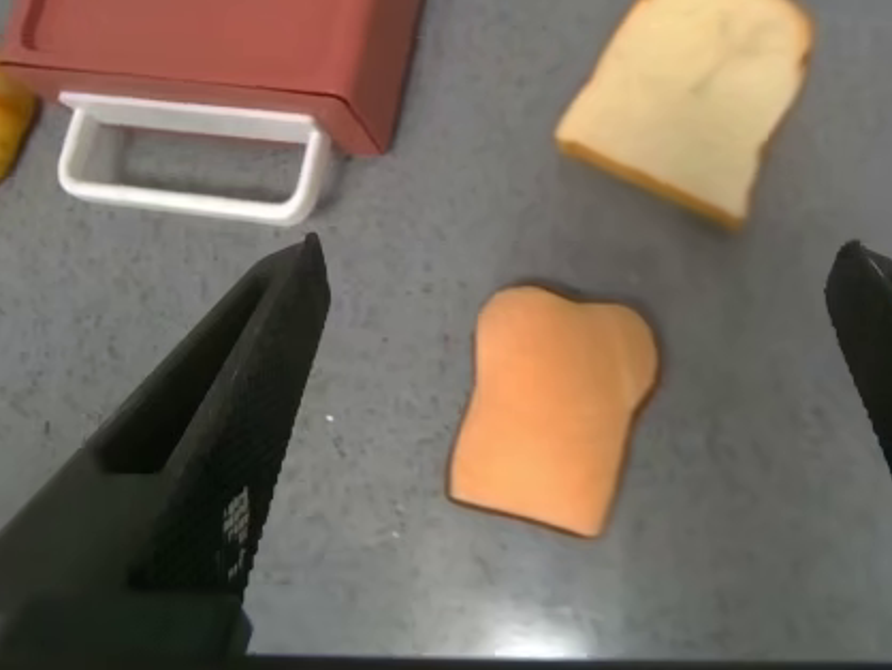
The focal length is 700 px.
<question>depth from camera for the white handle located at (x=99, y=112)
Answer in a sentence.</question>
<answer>Relative to the camera, the white handle located at (x=99, y=112) sits at a depth of 383 mm.</answer>
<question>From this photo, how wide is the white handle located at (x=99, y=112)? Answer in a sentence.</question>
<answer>Width-wise, the white handle located at (x=99, y=112) comes in at 57 mm.</answer>
